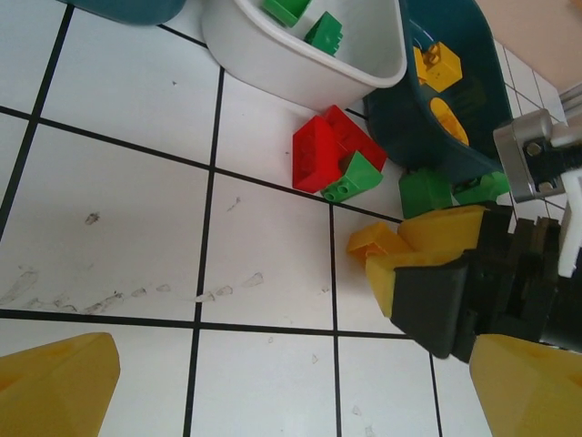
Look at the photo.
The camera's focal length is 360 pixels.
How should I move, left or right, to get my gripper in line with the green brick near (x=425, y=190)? right
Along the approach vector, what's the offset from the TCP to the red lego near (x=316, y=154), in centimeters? 17.8 centimeters
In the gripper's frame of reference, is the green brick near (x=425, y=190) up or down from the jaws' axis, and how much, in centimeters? 4.5 centimeters down
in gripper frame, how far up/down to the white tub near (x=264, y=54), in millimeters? 65 millimeters up
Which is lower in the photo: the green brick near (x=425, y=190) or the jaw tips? the jaw tips
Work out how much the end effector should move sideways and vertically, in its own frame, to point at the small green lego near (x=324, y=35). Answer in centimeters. 2.6 centimeters to the right / 7.7 centimeters up
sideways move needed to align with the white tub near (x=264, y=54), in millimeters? 19 millimeters to the left
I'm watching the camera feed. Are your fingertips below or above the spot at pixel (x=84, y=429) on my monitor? above
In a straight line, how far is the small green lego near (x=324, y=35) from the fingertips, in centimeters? 27.4 centimeters
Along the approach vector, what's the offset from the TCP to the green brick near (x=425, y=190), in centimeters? 22.7 centimeters
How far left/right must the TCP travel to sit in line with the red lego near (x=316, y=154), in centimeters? 1.6 centimeters to the right
